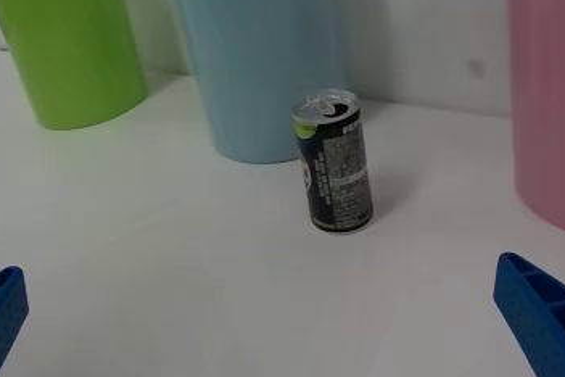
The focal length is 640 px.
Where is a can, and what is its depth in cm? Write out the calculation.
Pixel: (329, 132)
Endpoints: (323, 91), (341, 230)
Apparent size = sqrt((341 - 323)^2 + (230 - 91)^2) = 140 px
True size ≈ 11.0 cm
Depth = focal length * true size / apparent size = 640 * 11.0 / 140 = 50.3 cm
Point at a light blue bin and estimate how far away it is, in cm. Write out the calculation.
Pixel: (256, 15)
Endpoints: (188, 49), (335, 22)
Apparent size = sqrt((335 - 188)^2 + (49 - 22)^2) = 149 px
True size ≈ 14.2 cm
Depth = focal length * true size / apparent size = 640 * 14.2 / 149 = 61.0 cm
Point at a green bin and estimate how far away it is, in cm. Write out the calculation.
Pixel: (63, 15)
Endpoints: (7, 43), (126, 12)
Apparent size = sqrt((126 - 7)^2 + (43 - 12)^2) = 123 px
True size ≈ 14.5 cm
Depth = focal length * true size / apparent size = 640 * 14.5 / 123 = 75.4 cm
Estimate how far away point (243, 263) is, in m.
0.492
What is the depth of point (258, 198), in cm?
57.0
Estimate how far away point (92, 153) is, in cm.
71.3
